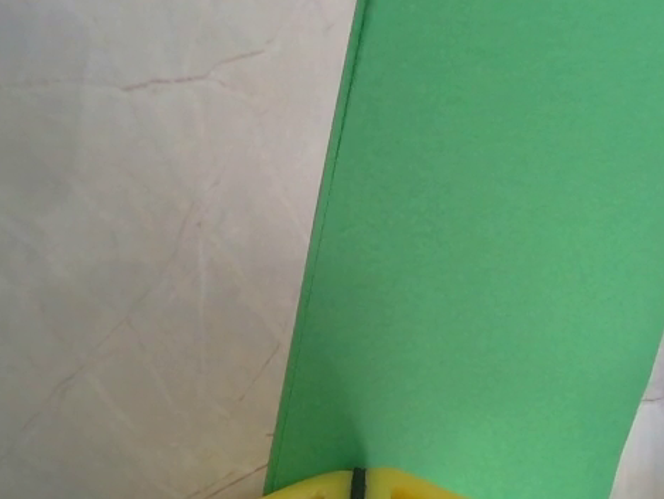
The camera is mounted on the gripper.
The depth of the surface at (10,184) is 1.8in.
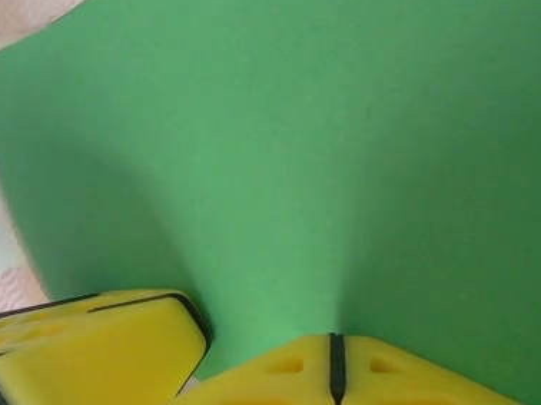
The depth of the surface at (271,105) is 3.5in.
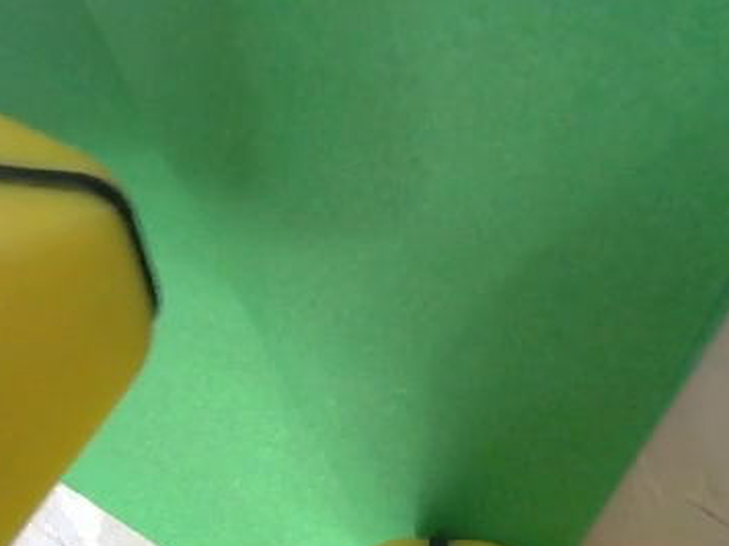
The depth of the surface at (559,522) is 3.2in.
